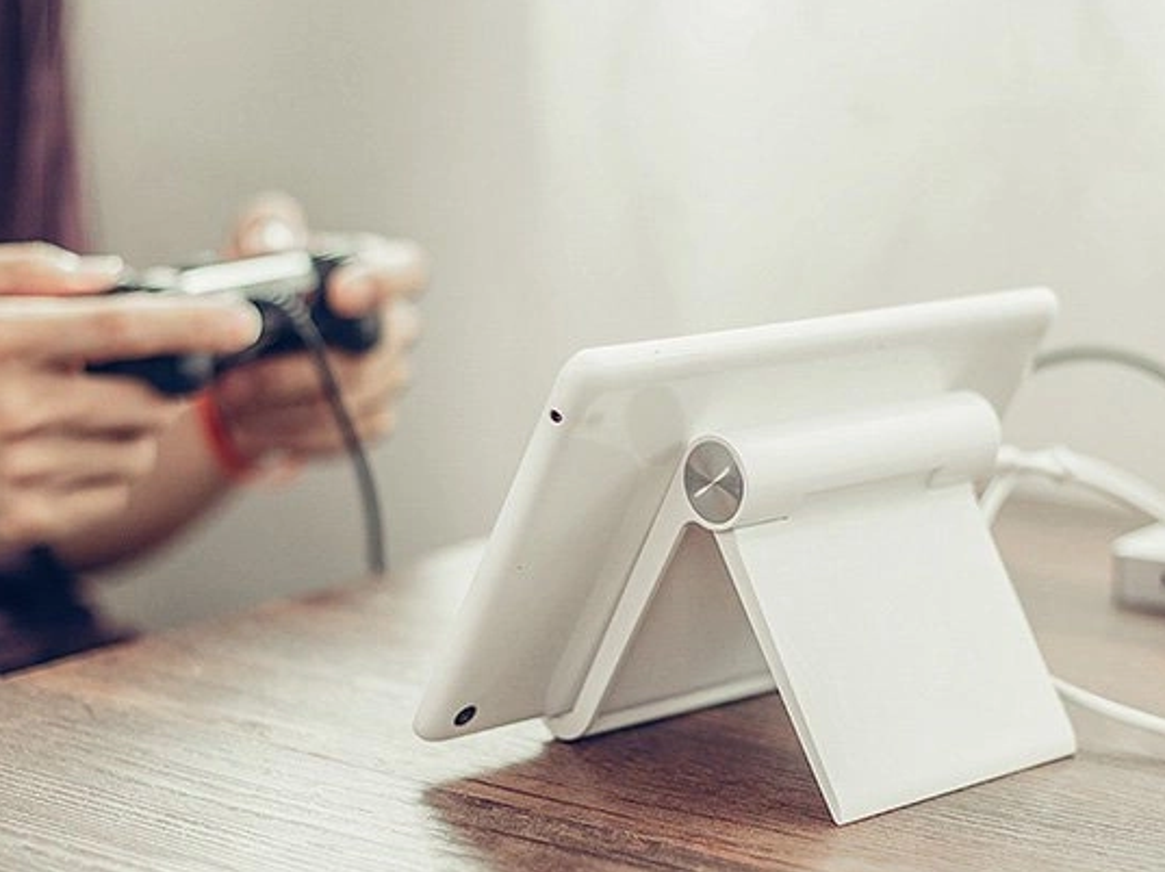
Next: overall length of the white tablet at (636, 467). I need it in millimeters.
219 millimeters.
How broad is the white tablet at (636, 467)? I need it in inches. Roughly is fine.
4 inches.
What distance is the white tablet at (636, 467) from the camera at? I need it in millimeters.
841 millimeters.
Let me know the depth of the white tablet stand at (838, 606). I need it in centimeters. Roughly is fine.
86 centimeters.
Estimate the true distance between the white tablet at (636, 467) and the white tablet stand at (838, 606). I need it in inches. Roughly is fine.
3 inches.
